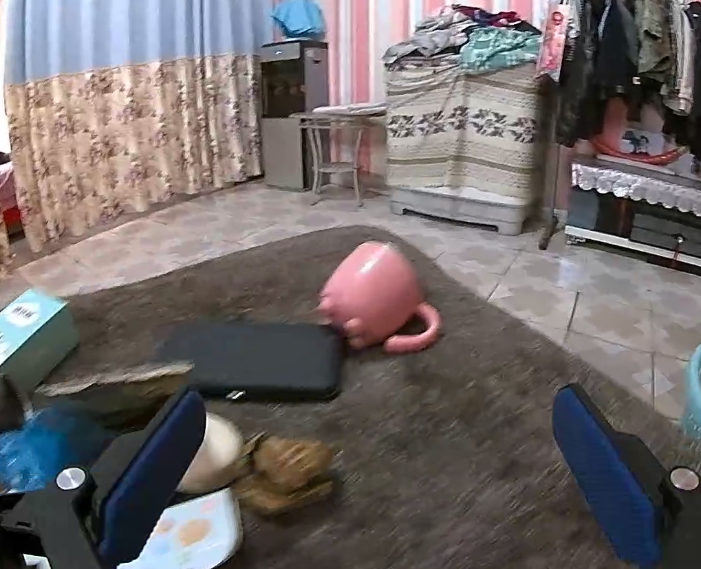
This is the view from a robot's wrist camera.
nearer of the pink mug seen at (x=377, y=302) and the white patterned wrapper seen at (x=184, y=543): white patterned wrapper
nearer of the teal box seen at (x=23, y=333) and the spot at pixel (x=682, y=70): teal box seen at (x=23, y=333)
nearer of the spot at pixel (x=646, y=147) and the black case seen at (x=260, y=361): black case seen at (x=260, y=361)
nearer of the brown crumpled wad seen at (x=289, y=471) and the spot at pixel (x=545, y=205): brown crumpled wad seen at (x=289, y=471)
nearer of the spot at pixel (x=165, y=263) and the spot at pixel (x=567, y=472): spot at pixel (x=567, y=472)
